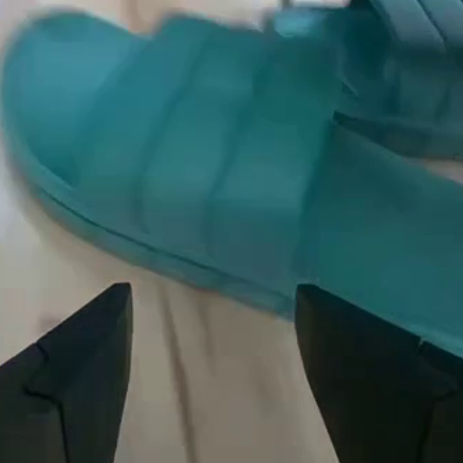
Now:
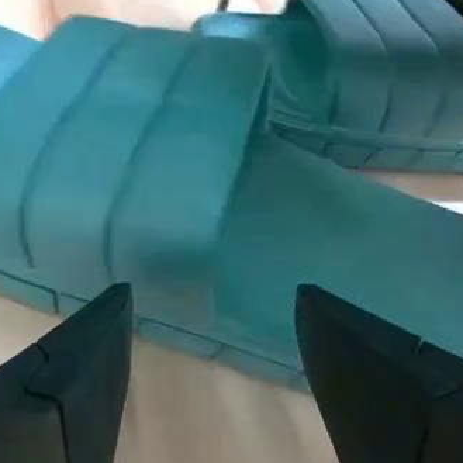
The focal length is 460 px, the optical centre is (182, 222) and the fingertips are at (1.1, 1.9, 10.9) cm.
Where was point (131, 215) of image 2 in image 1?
[229, 191]
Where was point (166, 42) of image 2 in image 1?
[250, 43]
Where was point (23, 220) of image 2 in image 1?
[139, 191]
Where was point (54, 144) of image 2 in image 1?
[163, 129]
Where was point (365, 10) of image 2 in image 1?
[428, 9]
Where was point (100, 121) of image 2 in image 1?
[201, 111]
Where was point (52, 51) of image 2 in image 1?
[155, 48]
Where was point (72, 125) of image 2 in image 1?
[177, 114]
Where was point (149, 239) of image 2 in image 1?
[242, 215]
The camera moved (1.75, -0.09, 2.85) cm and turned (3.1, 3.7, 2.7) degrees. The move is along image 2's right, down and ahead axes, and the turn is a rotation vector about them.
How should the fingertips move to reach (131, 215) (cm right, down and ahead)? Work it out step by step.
Same point in image 1: (229, 191)
Lens distortion: small
With the camera's turn undone = (229, 191) rotated by (-3.1, -3.7, -2.7) degrees = (198, 215)
Shift in x = 198 − 131 = 67 px
Pixels from centre = 198 − 182 = 16 px
Depth = (focal length × move right − pixels from centre × move ahead) / shift = (460 × 1.75 − 16 × 2.85) / 67 = (805 − 45.6) / 67 = 759.4 / 67 = 11.3 cm
Right of the camera = (x − centre x) × depth / focal length = (131 − 182) × 11.3 / 460 = -1.3 cm
Down from the camera = (y − centre y) × depth / focal length = (215 − 222) × 11.3 / 460 = -0.2 cm
Offset = (right, down, depth) − fingertips = (-1.3, -0.2, 11.3) − (1.1, 1.9, 10.9) = (-2.4, -2.1, 0.4) cm
Between the fingers? maybe
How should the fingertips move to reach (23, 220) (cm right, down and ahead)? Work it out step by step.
Same point in image 1: (139, 191)
Lens distortion: small
With the camera's turn undone = (139, 191) rotated by (-3.1, -3.7, -2.7) degrees = (108, 219)
Shift in x = 108 − 23 = 85 px
Pixels from centre = 108 − 182 = -74 px
Depth = (focal length × move right − pixels from centre × move ahead) / shift = (460 × 1.75 − (-74) × 2.85) / 85 = (805 − (-210.9)) / 85 = 1015.9 / 85 = 12.0 cm
Right of the camera = (x − centre x) × depth / focal length = (23 − 182) × 12.0 / 460 = -4.1 cm
Down from the camera = (y − centre y) × depth / focal length = (220 − 222) × 12.0 / 460 = -0.1 cm
Offset = (right, down, depth) − fingertips = (-4.1, -0.1, 12.0) − (1.1, 1.9, 10.9) = (-5.2, -2.0, 1.1) cm
Between the fingers? no
